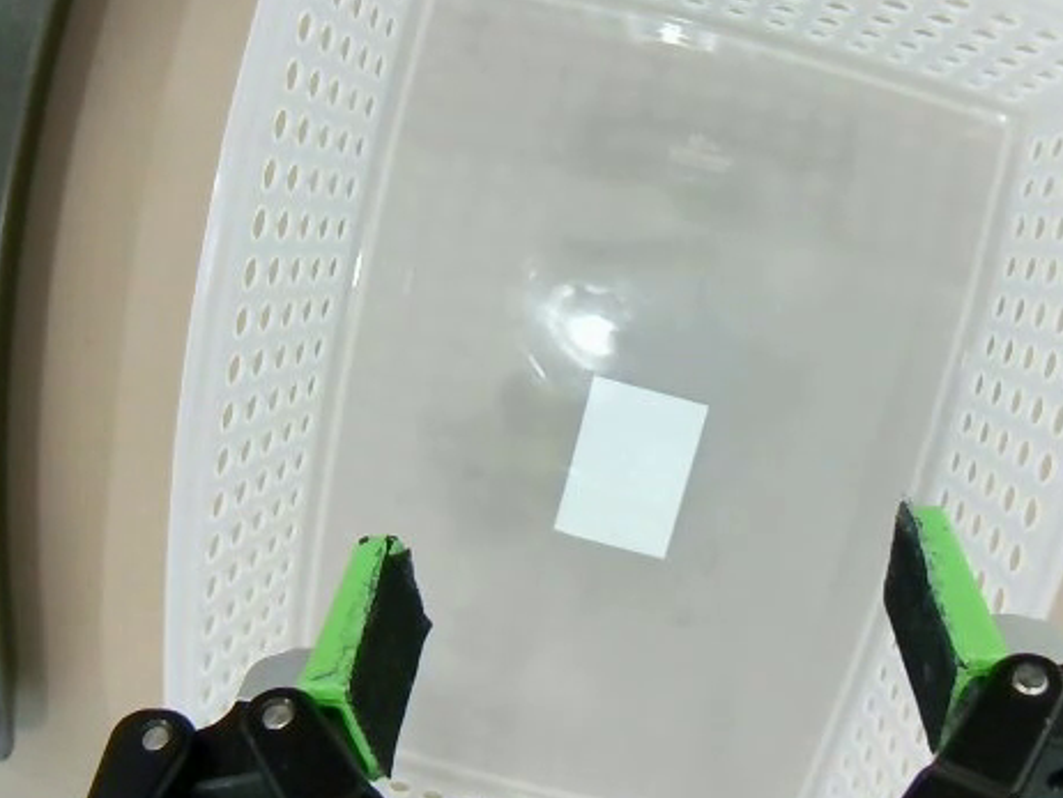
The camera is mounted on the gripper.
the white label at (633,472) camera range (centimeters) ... 25.5
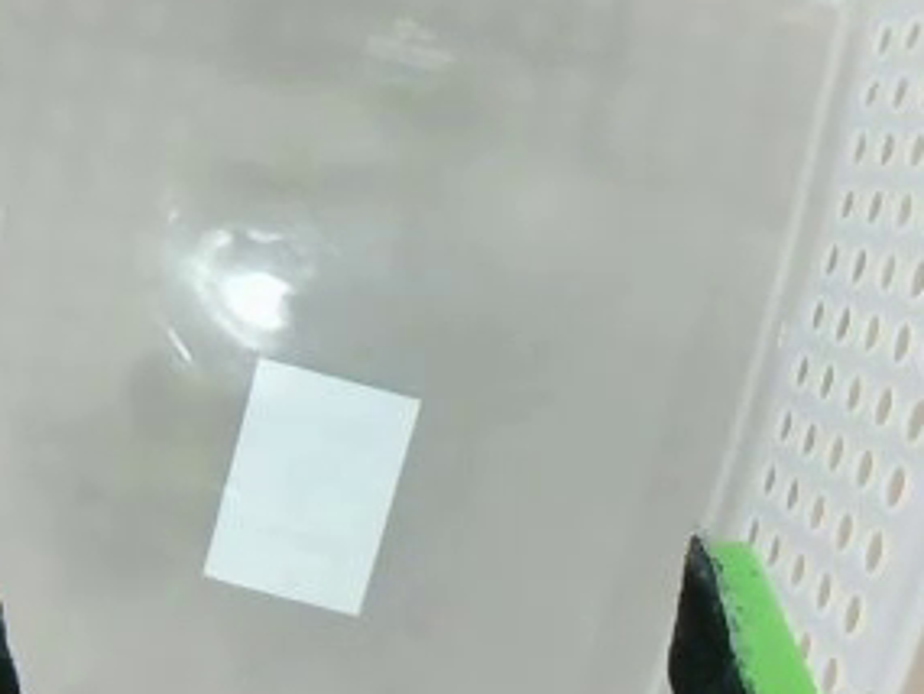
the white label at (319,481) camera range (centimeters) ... 25.4
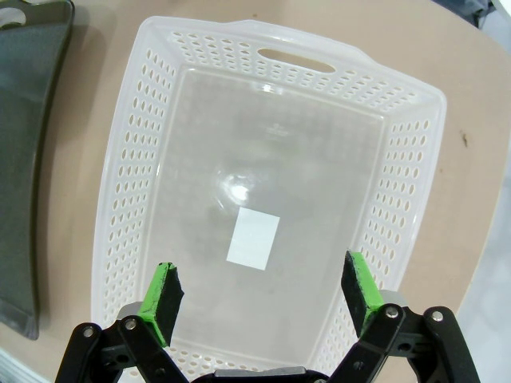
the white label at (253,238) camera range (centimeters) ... 25.4
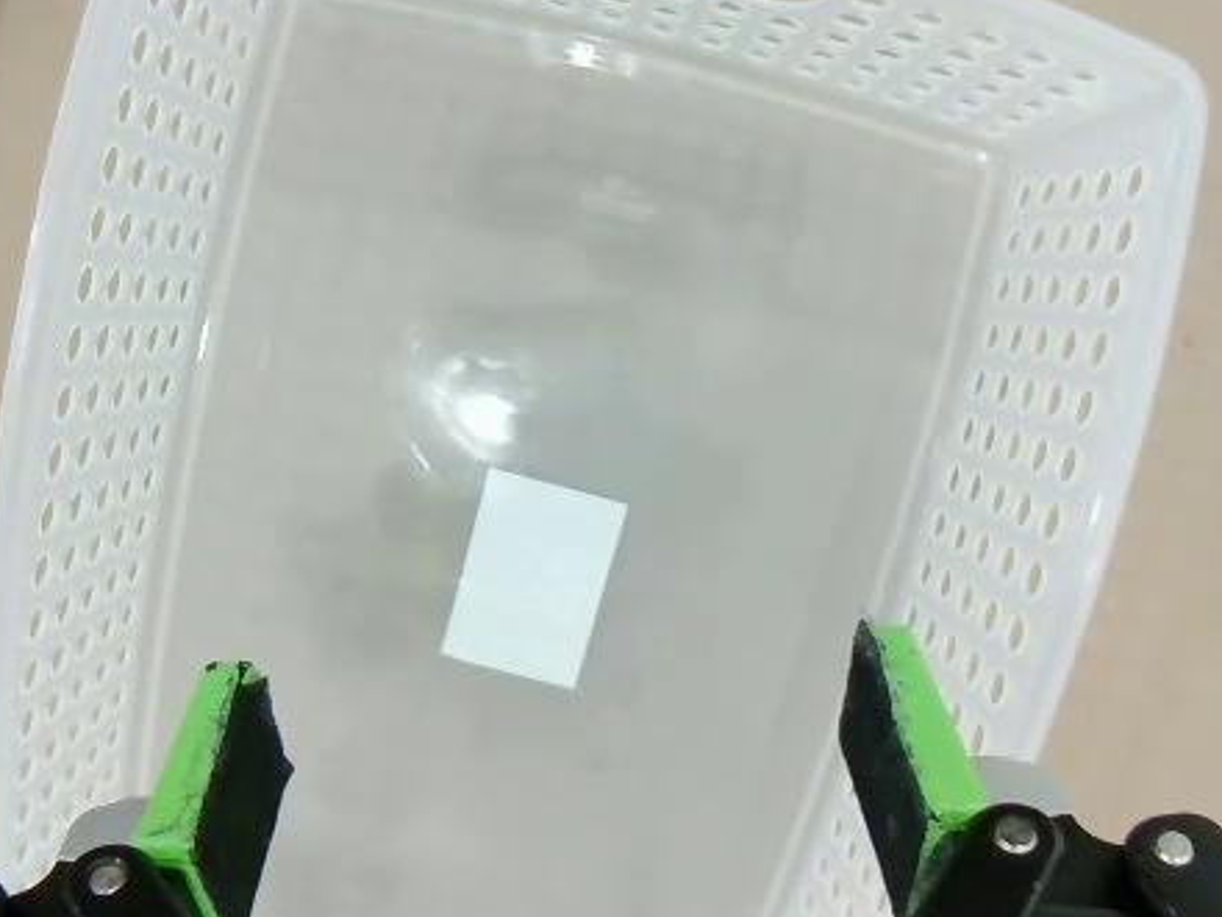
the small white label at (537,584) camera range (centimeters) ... 25.5
